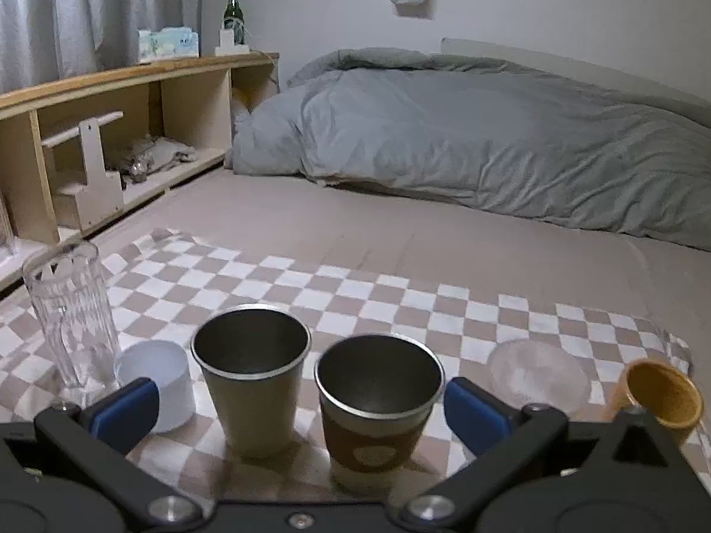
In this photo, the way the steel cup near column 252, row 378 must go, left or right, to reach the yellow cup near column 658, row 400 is right.
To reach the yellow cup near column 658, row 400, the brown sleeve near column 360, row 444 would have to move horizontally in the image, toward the right.
